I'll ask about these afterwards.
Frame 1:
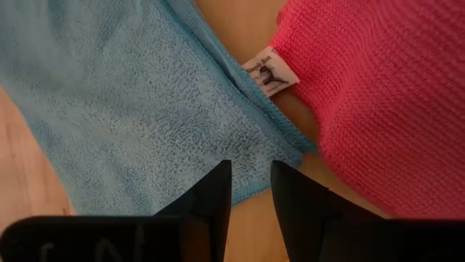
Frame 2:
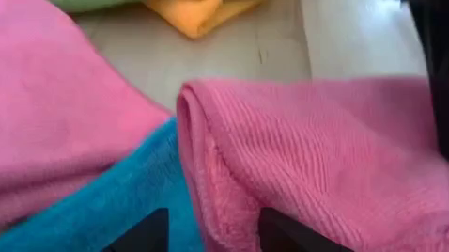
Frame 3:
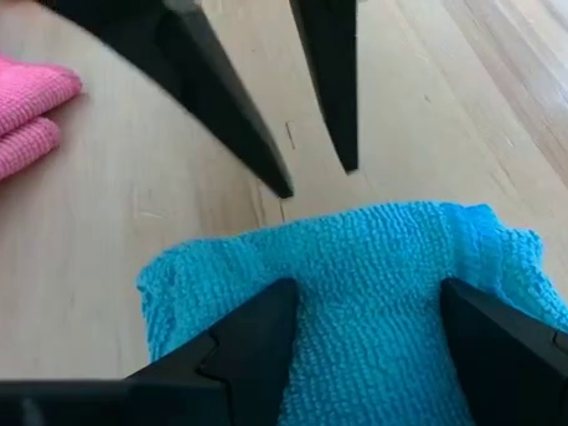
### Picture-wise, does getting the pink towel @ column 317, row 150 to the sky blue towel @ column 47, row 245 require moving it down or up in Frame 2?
down

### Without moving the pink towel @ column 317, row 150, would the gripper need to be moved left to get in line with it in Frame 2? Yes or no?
no

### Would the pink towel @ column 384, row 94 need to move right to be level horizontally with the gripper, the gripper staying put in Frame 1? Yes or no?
no

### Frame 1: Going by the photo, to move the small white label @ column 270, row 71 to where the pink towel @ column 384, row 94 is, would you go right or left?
right

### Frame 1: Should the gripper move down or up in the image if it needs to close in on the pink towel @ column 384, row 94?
up

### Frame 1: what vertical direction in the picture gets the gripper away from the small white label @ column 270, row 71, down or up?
down

